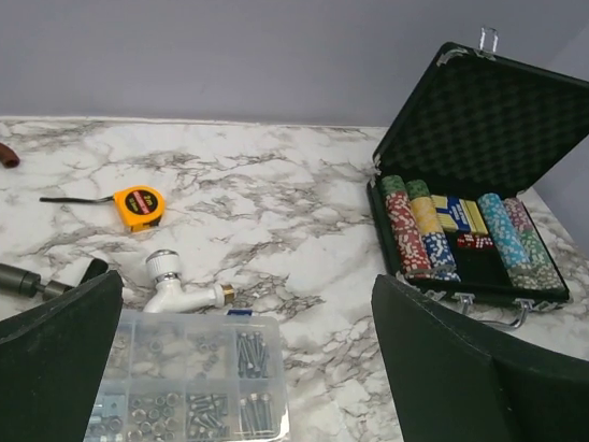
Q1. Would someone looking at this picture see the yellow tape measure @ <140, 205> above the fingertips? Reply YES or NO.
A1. YES.

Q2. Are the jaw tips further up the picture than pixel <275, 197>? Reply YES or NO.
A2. NO.

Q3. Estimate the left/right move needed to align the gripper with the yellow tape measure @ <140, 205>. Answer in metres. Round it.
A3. It's 0.15 metres left.

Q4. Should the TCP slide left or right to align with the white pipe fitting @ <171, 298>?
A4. Left for the white pipe fitting @ <171, 298>.

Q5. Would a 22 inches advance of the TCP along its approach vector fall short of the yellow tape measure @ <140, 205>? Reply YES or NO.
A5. NO

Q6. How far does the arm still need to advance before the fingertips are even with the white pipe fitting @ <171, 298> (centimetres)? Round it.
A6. 16 centimetres forward.

